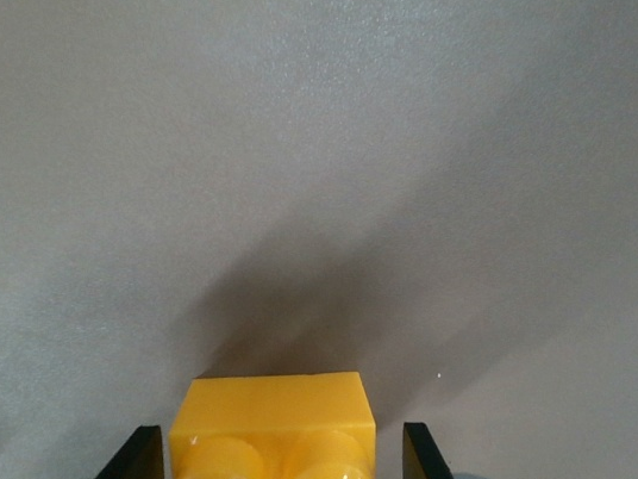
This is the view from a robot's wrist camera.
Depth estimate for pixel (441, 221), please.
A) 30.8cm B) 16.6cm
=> B) 16.6cm
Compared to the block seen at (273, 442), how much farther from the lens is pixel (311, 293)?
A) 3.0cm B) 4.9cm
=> A) 3.0cm
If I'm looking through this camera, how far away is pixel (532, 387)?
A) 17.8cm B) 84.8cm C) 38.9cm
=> A) 17.8cm
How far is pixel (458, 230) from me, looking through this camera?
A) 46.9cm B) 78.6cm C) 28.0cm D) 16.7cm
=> D) 16.7cm
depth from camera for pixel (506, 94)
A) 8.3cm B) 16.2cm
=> B) 16.2cm
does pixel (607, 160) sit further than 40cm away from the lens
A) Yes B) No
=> B) No
